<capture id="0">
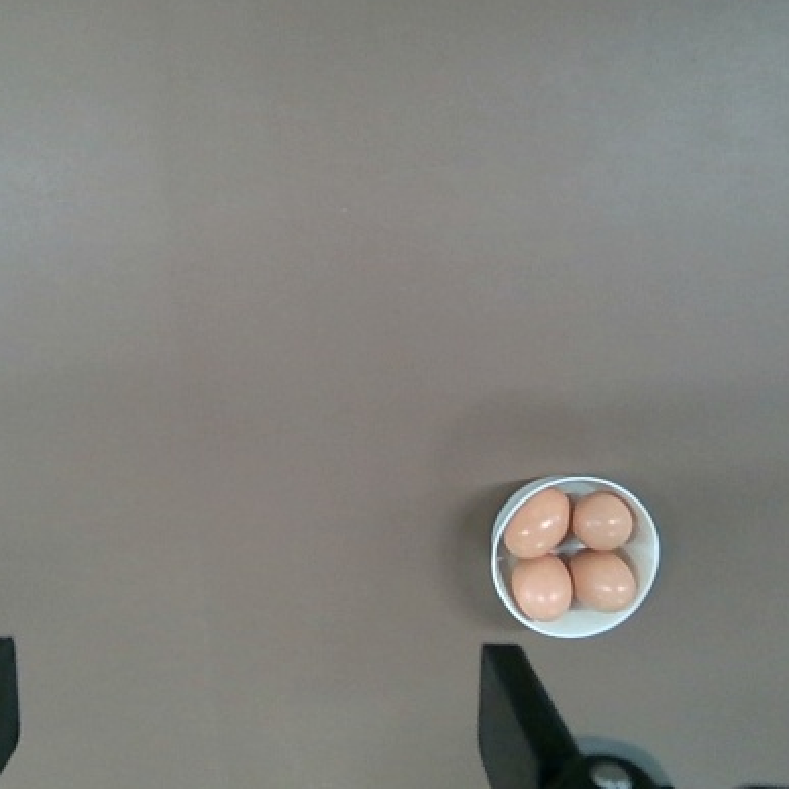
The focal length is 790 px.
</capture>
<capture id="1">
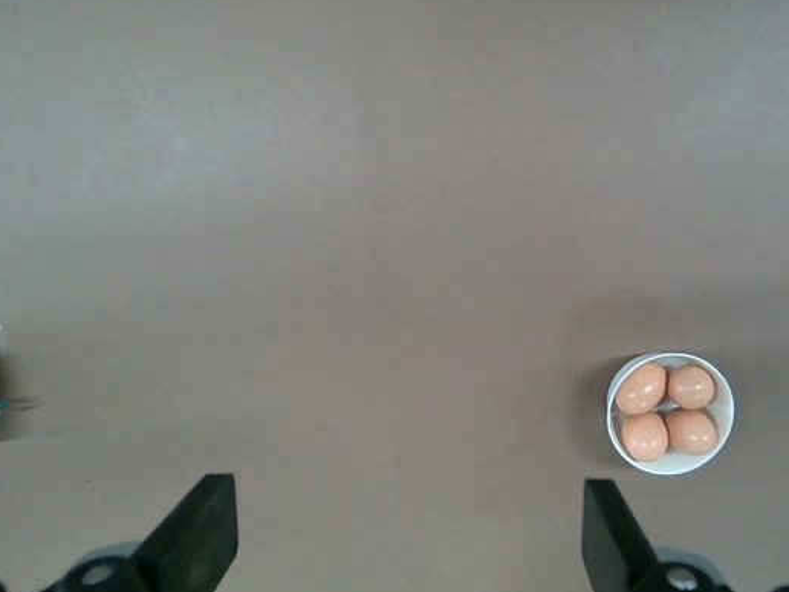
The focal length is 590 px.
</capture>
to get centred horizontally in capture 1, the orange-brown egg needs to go left.
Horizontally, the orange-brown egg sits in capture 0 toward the right.
